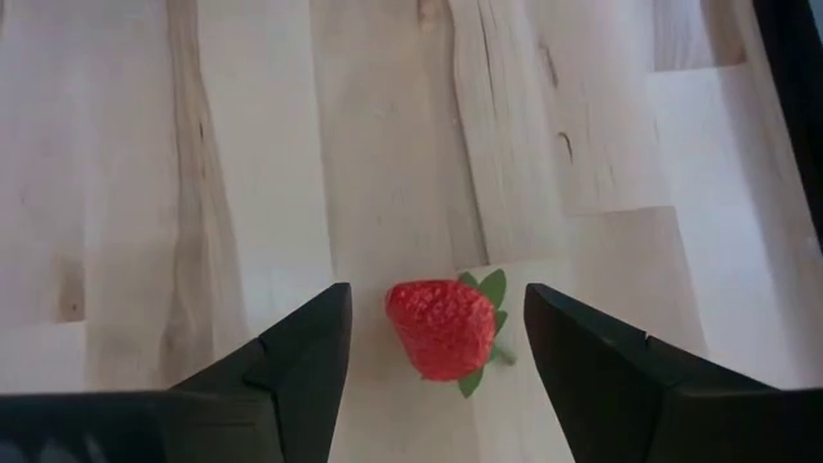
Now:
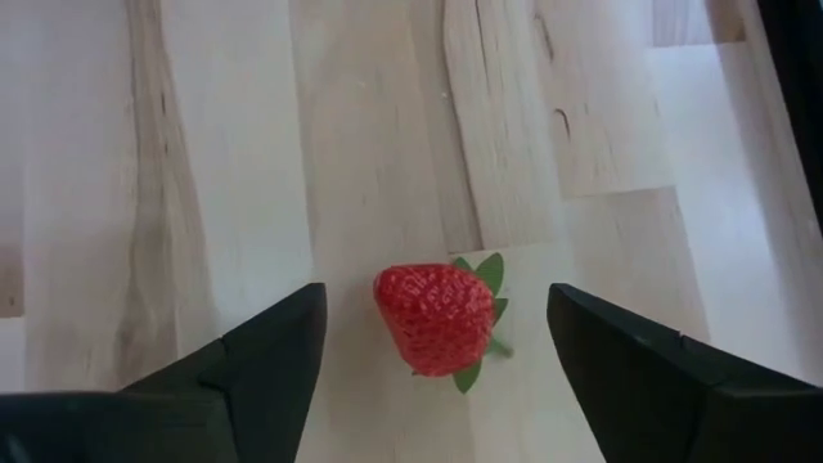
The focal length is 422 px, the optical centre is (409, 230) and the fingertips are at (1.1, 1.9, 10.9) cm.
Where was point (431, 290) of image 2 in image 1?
[436, 305]
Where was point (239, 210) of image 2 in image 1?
[268, 226]
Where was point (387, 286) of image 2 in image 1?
[397, 300]
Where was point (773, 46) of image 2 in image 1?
[773, 66]
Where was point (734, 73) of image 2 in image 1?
[735, 96]
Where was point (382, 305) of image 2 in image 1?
[393, 317]
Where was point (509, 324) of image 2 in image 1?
[511, 335]
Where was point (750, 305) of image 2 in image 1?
[747, 316]
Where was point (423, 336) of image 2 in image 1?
[430, 345]
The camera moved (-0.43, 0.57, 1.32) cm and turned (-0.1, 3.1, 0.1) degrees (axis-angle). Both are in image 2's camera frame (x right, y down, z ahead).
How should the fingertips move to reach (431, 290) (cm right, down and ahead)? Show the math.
Match in image 1: (436, 305)
Lens distortion: small
Corrected for the turn = (436, 305) rotated by (0.1, -3.1, -0.1) degrees = (413, 304)
Disparity in x = 413 - 431 = -18 px
Pixels from centre = 413 - 409 = 4 px
Depth = (focal length * move right - pixels from centre * move ahead) / disparity = (422 * (-0.43) - 4 * 1.32) / (-18) = (-181.46 - 5.28) / (-18) = -186.74 / (-18) = 10.4 cm
Right of the camera = (x - centre x) * depth / focal length = (431 - 409) * 10.4 / 422 = 0.5 cm
Down from the camera = (y - centre y) * depth / focal length = (290 - 230) * 10.4 / 422 = 1.5 cm
From the fingertips = (right, down, depth) - fingertips = (0.5, 1.5, 10.4) - (1.1, 1.9, 10.9) = (-0.6, -0.4, -0.5) cm
Would closing now pinch that exact spot? yes
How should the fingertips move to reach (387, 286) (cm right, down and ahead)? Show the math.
Match in image 1: (397, 300)
Lens distortion: small
Corrected for the turn = (397, 300) rotated by (0.1, -3.1, -0.1) degrees = (374, 299)
Disparity in x = 374 - 387 = -13 px
Pixels from centre = 374 - 409 = -35 px
Depth = (focal length * move right - pixels from centre * move ahead) / disparity = (422 * (-0.43) - (-35) * 1.32) / (-13) = (-181.46 - (-46.2)) / (-13) = -135.26 / (-13) = 10.4 cm
Right of the camera = (x - centre x) * depth / focal length = (387 - 409) * 10.4 / 422 = -0.5 cm
Down from the camera = (y - centre y) * depth / focal length = (286 - 230) * 10.4 / 422 = 1.4 cm
From the fingertips = (right, down, depth) - fingertips = (-0.5, 1.4, 10.4) - (1.1, 1.9, 10.9) = (-1.6, -0.5, -0.5) cm
Would closing now pinch that exact spot? yes
